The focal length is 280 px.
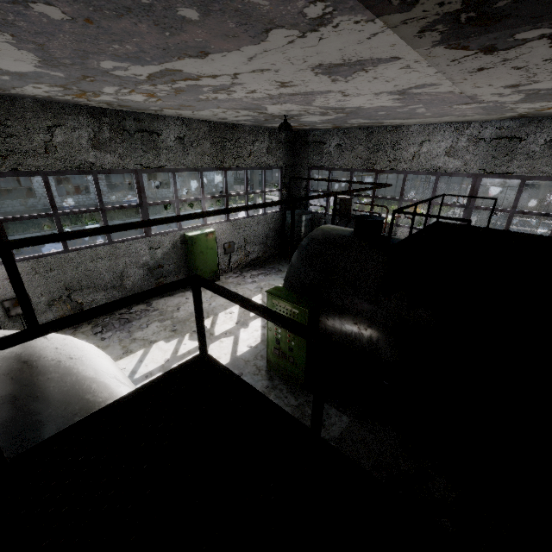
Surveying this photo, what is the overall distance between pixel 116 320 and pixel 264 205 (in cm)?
701

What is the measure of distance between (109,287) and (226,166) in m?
7.12

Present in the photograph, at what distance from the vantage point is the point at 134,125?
9383mm

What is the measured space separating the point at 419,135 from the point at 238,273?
10.2 metres

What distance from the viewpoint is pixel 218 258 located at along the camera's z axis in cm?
1330

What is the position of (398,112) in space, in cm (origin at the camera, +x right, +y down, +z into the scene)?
(385, -512, 864)

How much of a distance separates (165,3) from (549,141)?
1220 cm

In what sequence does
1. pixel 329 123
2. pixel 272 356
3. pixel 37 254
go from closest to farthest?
pixel 272 356 → pixel 37 254 → pixel 329 123

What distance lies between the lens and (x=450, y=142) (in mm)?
10914

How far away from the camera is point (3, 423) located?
2.12 m

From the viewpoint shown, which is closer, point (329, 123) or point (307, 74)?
point (307, 74)

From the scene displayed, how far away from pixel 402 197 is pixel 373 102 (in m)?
6.53

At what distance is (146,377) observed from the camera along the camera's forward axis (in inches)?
295

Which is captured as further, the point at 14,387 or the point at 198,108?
the point at 198,108

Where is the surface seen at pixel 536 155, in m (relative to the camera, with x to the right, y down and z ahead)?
(8.91, -4.12, 9.46)

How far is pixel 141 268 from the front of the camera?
430 inches

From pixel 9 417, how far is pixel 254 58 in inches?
200

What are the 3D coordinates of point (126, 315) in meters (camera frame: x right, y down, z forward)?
(-5.49, 1.44, 10.13)

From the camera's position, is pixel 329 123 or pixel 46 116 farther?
pixel 329 123

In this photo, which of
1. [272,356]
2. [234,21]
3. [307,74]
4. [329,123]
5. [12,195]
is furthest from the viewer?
[12,195]

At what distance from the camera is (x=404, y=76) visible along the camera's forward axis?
486 centimetres

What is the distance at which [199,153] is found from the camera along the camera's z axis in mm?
11445

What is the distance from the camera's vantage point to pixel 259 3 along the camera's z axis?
262 centimetres
